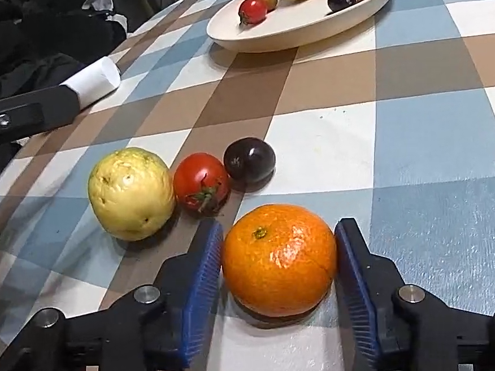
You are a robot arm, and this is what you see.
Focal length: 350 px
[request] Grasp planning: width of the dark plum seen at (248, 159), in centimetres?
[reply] 2.7
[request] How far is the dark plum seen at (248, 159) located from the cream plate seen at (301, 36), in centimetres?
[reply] 14.1
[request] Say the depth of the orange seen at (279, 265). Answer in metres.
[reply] 0.115
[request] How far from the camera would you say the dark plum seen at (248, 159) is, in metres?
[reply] 0.182
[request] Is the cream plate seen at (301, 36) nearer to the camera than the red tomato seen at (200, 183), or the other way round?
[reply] red tomato
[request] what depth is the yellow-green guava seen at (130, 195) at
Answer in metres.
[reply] 0.163
